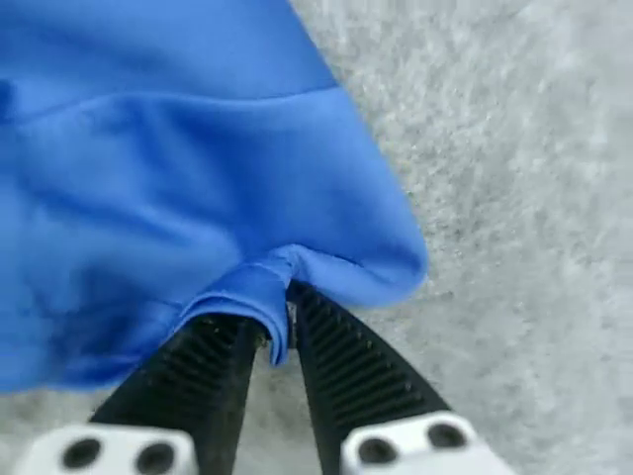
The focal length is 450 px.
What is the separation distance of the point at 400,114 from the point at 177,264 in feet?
0.224

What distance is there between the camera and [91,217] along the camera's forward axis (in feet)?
0.340

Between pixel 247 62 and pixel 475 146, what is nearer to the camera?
pixel 247 62

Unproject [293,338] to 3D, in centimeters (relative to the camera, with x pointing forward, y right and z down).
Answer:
(11.6, -0.5, 2.8)

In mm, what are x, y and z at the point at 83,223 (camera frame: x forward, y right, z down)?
(103, -52, -2)

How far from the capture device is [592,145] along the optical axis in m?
0.131

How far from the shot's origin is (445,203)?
127 mm

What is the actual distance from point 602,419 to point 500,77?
0.137 metres

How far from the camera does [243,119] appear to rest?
10.2 centimetres

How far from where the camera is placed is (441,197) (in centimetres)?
12.7

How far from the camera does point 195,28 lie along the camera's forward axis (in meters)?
0.095

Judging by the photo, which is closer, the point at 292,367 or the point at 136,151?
the point at 136,151

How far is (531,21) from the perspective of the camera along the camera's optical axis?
0.115 meters

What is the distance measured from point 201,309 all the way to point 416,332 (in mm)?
68

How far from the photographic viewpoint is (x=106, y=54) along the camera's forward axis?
0.094m

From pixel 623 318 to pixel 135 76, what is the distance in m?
0.168

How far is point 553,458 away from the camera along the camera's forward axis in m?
0.172

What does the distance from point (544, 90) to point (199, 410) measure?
0.117 m

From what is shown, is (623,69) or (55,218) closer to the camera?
(55,218)

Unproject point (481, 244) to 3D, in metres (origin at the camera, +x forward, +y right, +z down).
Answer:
(0.134, 0.051, 0.004)
